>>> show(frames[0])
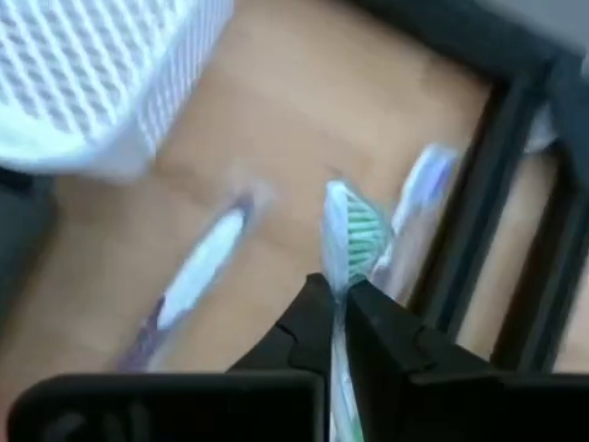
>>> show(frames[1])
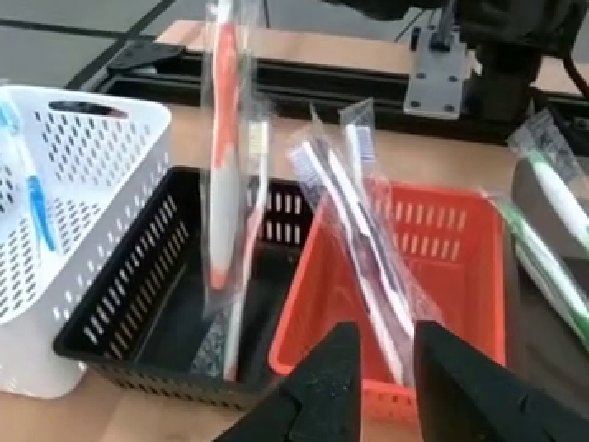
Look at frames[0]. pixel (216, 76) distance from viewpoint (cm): 20
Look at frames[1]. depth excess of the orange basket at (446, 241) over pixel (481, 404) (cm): 28
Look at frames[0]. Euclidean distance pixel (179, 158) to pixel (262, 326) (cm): 9
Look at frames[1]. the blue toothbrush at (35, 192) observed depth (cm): 36
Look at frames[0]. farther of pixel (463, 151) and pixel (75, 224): pixel (463, 151)
